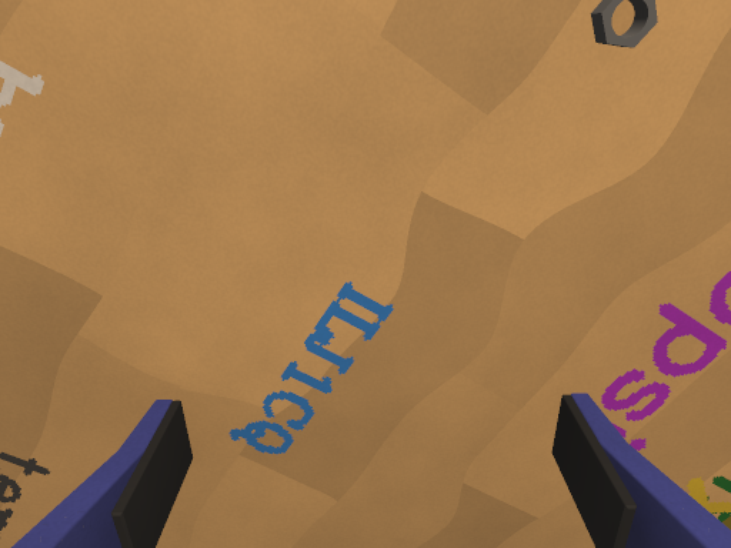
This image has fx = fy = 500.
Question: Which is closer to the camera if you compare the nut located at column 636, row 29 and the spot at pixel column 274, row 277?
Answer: The nut located at column 636, row 29

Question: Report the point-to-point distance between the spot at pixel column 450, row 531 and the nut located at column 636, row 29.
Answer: Approx. 0.150 m

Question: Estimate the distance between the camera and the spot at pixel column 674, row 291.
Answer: Approx. 0.125 m

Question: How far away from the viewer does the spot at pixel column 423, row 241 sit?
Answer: Approx. 0.118 m

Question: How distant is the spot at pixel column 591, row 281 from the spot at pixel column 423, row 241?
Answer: Approx. 0.044 m

